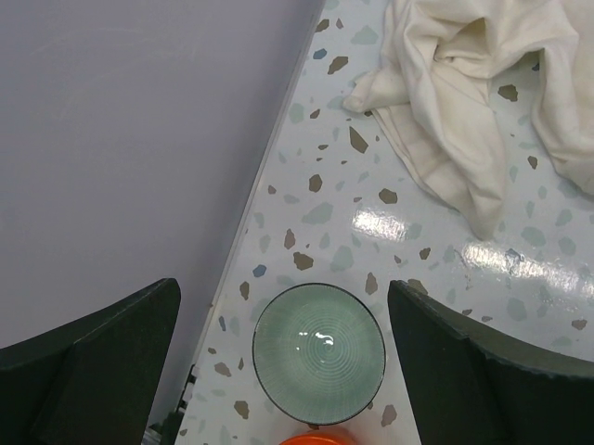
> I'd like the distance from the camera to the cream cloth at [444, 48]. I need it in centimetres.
Looks like 33.1 centimetres.
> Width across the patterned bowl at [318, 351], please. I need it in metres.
I'd estimate 0.111 metres.
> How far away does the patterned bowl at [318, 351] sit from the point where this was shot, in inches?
The depth is 13.4 inches.
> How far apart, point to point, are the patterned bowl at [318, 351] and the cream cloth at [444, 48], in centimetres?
Somewhere around 30.5 centimetres.
